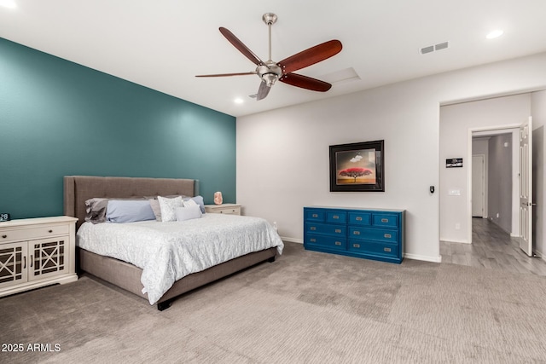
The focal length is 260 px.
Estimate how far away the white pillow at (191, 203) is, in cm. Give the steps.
Edges: (183, 205), (199, 205)
Physical size ≈ 26.7 cm
Size in pixels = 199 - 183 = 16 px
Distance from the camera = focal length * physical size / size in pixels = 260 * 26.7 / 16 = 433.9 cm
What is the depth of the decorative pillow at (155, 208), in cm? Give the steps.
Edges: (153, 198), (158, 221)
Physical size ≈ 35.4 cm
Size in pixels = sqrt((158 - 153)^2 + (221 - 198)^2) = 24 px
Distance from the camera = focal length * physical size / size in pixels = 260 * 35.4 / 24 = 383.5 cm
